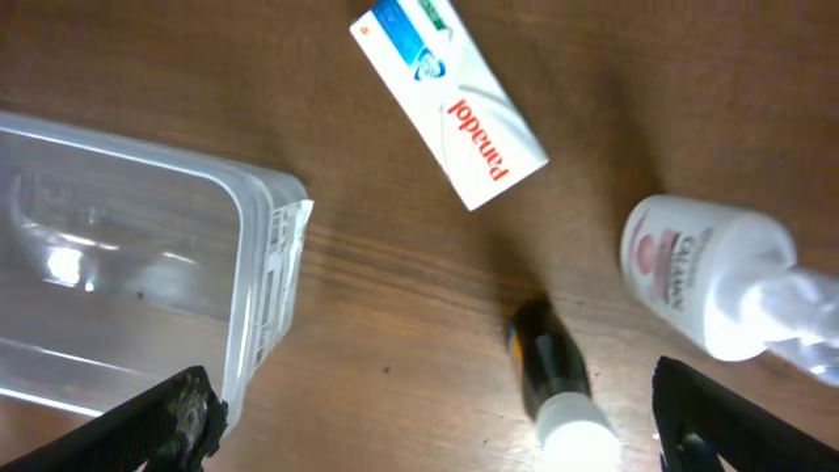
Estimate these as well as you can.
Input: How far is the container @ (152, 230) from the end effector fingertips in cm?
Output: 27 centimeters
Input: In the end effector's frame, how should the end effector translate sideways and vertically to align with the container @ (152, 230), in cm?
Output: left by 18 centimeters, down by 5 centimeters
